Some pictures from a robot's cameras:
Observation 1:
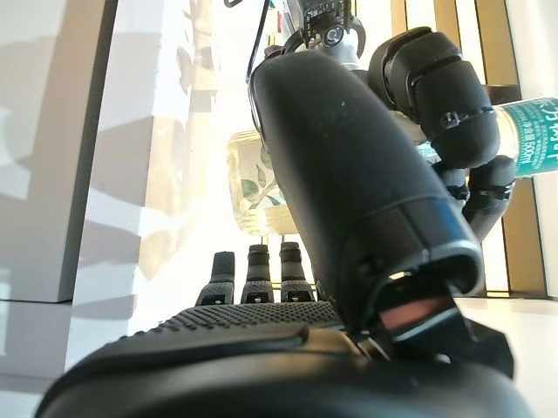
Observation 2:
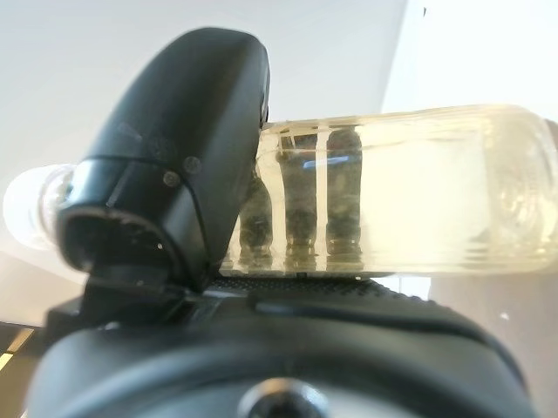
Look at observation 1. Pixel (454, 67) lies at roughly 9.4cm from the camera.
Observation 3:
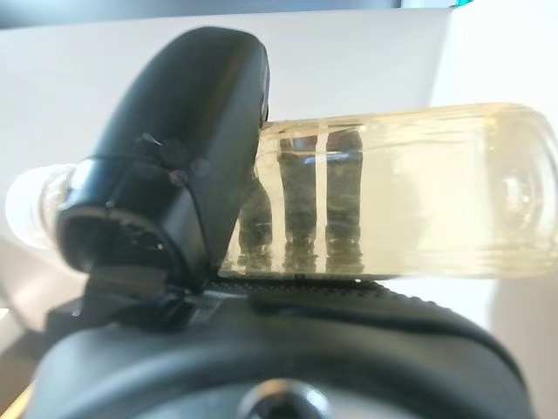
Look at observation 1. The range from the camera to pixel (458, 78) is 9.3cm.
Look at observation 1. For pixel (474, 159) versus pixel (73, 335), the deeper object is pixel (73, 335).
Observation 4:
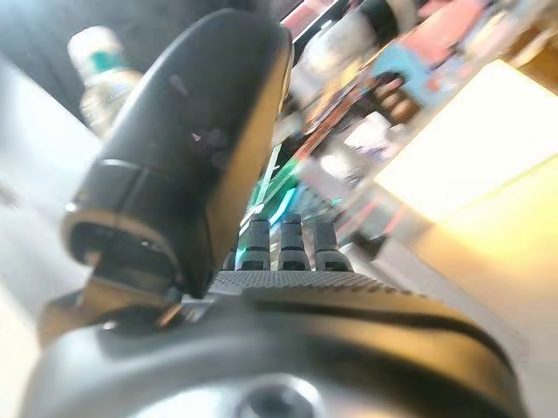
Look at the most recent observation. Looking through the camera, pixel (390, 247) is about 38.4cm away.
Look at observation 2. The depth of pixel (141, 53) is 27.0cm.
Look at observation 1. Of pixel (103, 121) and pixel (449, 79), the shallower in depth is pixel (449, 79).
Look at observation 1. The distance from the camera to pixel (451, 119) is 9.0cm.
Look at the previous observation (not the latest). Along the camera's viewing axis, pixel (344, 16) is 24.3cm out.
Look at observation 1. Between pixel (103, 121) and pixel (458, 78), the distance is 23.1cm.
